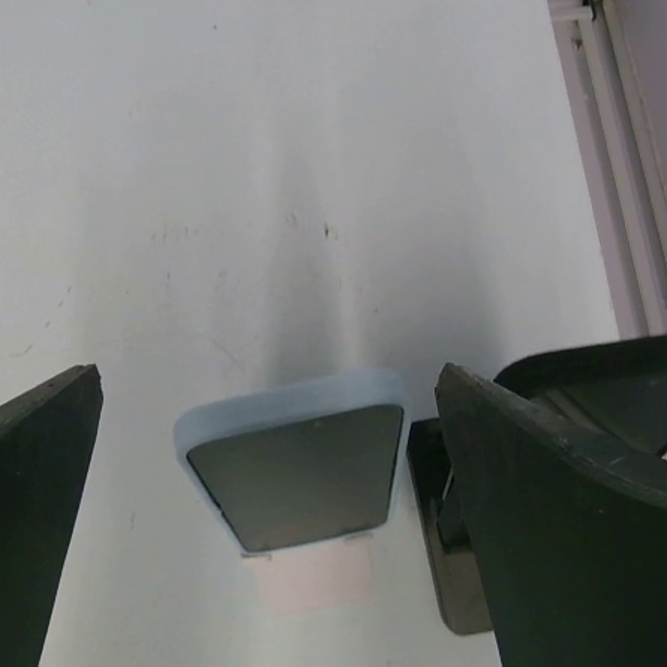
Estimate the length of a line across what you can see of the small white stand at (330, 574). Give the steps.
True size: about 6.4 cm
Endpoints: (259, 586), (373, 567)
Size in pixels = sqrt((373 - 259)^2 + (586 - 567)^2) = 116 px
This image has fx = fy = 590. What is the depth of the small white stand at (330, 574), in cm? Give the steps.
Depth = focal length * true size / size in pixels = 590 * 6.4 / 116 = 32.6 cm
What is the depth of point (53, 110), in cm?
41.9
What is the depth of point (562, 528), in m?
0.086
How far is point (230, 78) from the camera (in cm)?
41.7
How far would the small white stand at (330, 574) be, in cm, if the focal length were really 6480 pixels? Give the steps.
Depth = focal length * true size / size in pixels = 6480 * 6.4 / 116 = 357.5 cm
